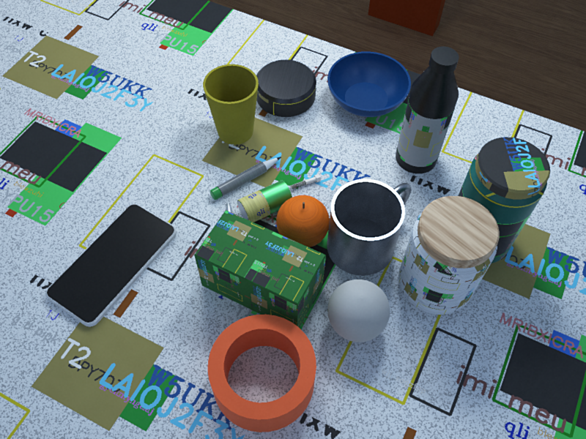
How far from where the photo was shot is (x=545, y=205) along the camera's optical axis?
0.772 metres

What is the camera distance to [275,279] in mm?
629

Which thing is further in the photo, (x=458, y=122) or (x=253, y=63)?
(x=253, y=63)

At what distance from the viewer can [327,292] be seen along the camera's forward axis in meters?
0.703

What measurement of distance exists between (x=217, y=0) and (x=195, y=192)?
6.071ft

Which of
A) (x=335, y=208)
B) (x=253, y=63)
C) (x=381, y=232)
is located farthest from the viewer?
(x=253, y=63)

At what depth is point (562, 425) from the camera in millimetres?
624

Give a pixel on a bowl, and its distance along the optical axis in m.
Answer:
(368, 83), 0.881 m

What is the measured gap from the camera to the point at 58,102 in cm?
86.1

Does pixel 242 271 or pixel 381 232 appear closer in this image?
pixel 242 271

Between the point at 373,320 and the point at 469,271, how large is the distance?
0.356 ft

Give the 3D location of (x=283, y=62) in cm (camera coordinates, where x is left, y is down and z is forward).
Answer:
(1.4, -22.1, 85.9)

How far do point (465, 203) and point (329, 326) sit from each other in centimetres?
20.1

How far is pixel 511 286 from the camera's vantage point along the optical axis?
2.329 feet

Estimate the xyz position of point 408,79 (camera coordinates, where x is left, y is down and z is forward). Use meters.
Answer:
(-0.159, -0.193, 0.839)

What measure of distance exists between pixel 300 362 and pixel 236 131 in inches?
12.93

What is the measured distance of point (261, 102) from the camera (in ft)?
2.764

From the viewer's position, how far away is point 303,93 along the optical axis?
82.7 cm
